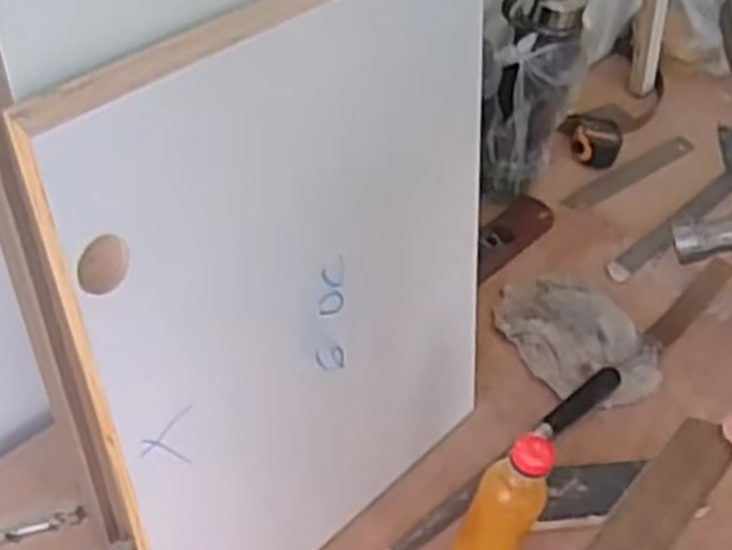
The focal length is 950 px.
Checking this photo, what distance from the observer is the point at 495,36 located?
1.052 m

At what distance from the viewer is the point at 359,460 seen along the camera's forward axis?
80.7cm

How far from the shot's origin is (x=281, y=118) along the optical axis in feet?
1.993

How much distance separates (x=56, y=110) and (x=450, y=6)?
320 millimetres

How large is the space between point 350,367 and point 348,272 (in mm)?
87

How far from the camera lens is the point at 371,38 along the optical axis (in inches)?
25.24

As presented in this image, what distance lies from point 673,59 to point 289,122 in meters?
0.966

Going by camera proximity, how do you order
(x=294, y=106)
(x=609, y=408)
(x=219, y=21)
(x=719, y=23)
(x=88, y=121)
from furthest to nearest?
(x=719, y=23) → (x=609, y=408) → (x=294, y=106) → (x=219, y=21) → (x=88, y=121)

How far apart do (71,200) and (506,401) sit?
1.886 feet

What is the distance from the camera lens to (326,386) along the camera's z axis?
0.737 meters

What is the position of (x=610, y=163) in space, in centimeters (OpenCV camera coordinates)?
(31.7, -14.4, 128.7)

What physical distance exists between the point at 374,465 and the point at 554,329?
29.1 centimetres

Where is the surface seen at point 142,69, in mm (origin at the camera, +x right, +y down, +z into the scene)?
(-121, -111, 516)

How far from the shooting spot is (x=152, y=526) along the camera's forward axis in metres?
0.632

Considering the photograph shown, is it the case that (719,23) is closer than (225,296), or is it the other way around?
(225,296)

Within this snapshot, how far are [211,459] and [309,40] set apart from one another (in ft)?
0.947

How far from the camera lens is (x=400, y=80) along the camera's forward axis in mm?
675

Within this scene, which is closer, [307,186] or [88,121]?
[88,121]

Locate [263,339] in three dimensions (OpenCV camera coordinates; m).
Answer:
(-0.072, 0.045, 0.660)

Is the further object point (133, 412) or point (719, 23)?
point (719, 23)

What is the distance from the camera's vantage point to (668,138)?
135.8 centimetres

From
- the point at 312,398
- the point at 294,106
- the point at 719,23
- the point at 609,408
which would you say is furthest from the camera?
the point at 719,23

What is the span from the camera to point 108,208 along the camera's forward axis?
52.0 centimetres
